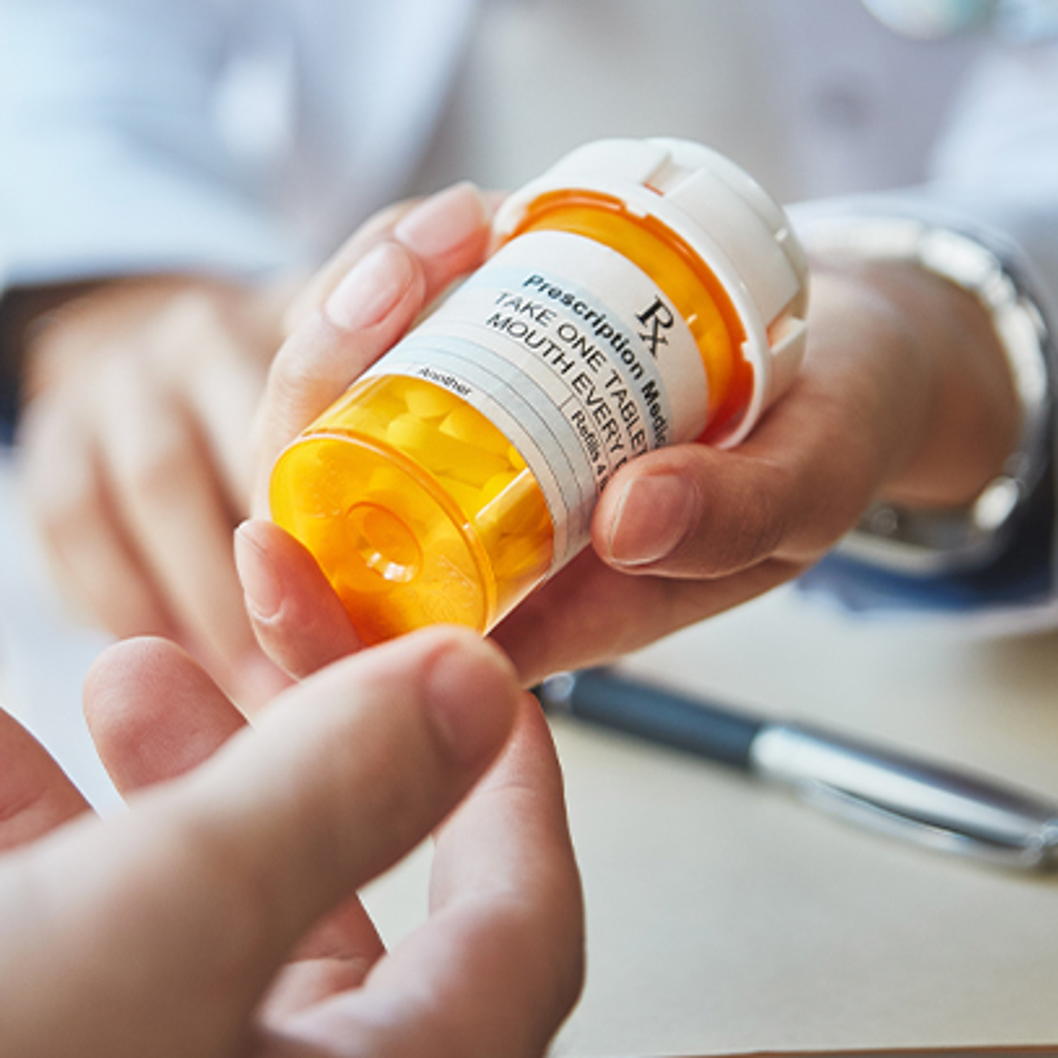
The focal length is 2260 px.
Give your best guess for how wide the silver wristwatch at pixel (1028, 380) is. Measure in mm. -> 40 mm.
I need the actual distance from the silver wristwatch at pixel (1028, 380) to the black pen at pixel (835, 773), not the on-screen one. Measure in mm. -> 88 mm.
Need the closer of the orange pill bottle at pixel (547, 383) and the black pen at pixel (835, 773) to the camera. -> The orange pill bottle.
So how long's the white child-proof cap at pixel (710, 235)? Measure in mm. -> 37 mm.
